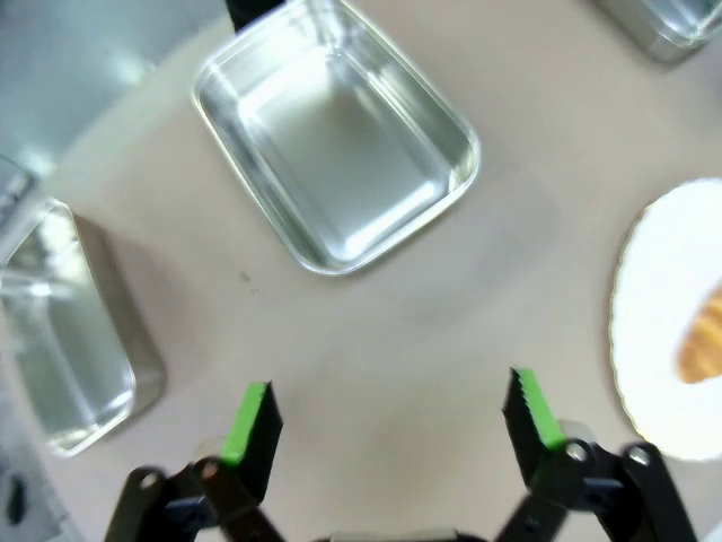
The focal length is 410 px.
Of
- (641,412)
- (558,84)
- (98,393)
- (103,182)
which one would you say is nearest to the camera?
(641,412)

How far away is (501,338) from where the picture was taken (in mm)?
264

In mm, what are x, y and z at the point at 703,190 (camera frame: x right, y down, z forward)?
(273, -69, 238)

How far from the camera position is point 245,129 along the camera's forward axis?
30.0cm

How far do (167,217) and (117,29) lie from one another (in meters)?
1.795

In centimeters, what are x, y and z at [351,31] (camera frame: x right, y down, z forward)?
(-0.7, -17.8, 25.9)

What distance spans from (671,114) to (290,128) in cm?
32.6

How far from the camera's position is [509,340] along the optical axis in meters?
0.263

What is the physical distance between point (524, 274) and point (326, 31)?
0.757ft

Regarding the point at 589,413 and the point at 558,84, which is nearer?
the point at 589,413

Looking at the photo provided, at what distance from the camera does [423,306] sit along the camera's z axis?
272 millimetres

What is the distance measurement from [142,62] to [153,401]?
161.8 cm

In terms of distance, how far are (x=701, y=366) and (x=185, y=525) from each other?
1.035 ft

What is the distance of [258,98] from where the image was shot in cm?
30.0

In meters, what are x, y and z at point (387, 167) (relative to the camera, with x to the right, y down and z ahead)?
(0.019, -0.078, 0.286)

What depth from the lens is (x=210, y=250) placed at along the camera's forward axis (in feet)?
0.971

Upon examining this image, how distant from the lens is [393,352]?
27.2 centimetres

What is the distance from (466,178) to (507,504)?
0.739ft

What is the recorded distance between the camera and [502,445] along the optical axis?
10.05 inches

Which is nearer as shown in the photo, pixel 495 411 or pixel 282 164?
pixel 495 411

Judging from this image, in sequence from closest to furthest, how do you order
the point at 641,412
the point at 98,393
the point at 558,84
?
the point at 641,412 → the point at 558,84 → the point at 98,393

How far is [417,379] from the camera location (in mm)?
268

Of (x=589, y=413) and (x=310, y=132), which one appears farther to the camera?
(x=310, y=132)
